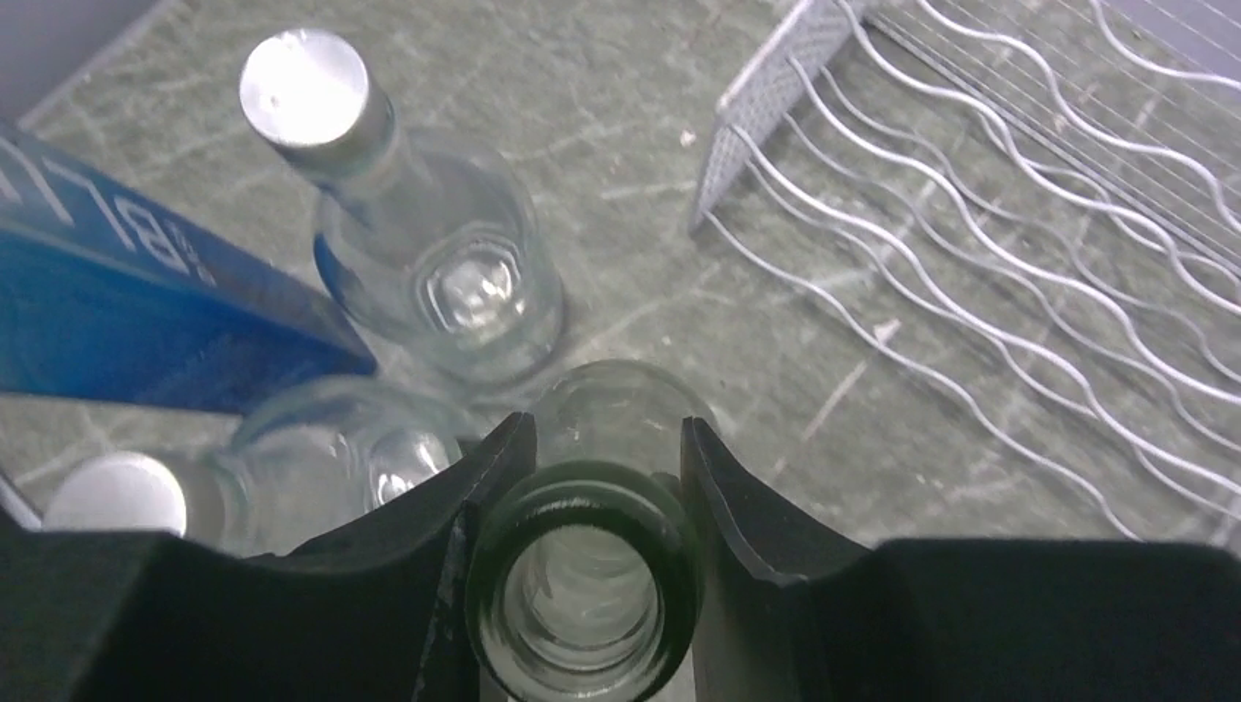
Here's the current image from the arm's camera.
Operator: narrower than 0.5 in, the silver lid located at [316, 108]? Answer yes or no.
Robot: No
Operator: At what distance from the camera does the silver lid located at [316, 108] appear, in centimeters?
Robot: 15.8 cm
